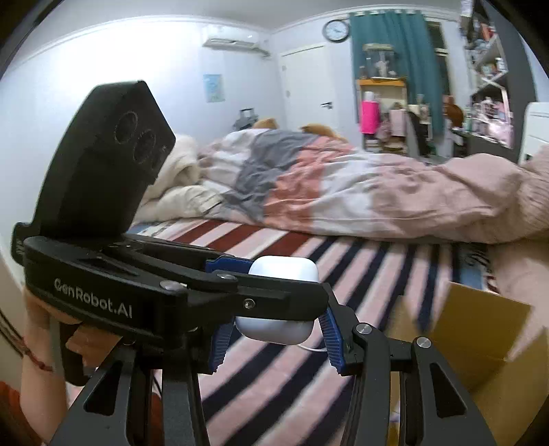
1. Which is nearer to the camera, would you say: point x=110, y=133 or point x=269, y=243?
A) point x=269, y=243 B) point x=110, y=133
B
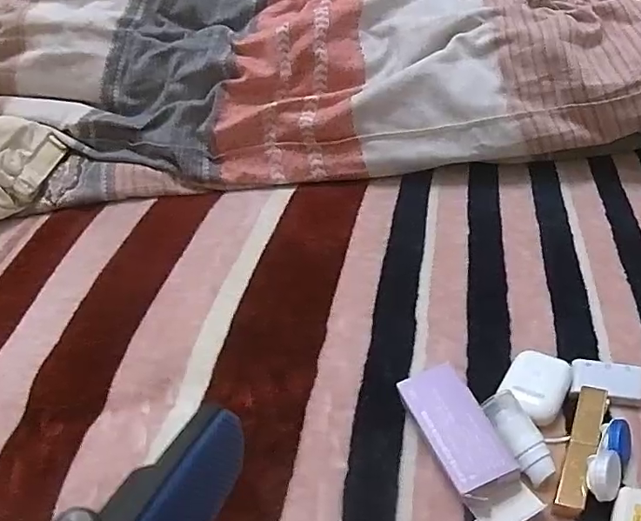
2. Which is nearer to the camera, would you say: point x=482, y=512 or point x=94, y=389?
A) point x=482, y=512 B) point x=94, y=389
A
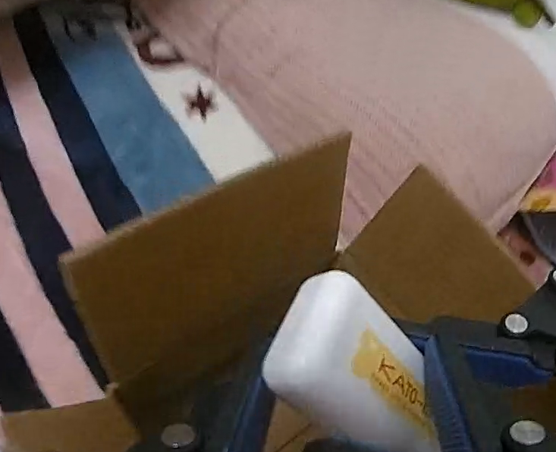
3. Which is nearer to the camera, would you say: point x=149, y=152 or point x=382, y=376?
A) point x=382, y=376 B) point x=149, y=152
A
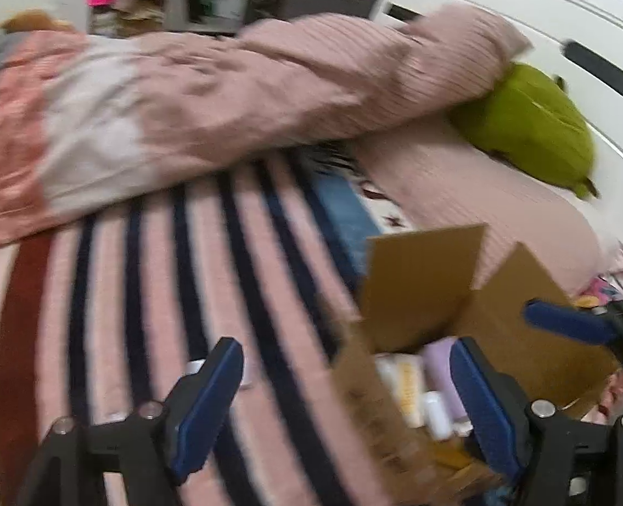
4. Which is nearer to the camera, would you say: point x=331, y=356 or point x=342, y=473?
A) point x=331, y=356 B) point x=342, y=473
B
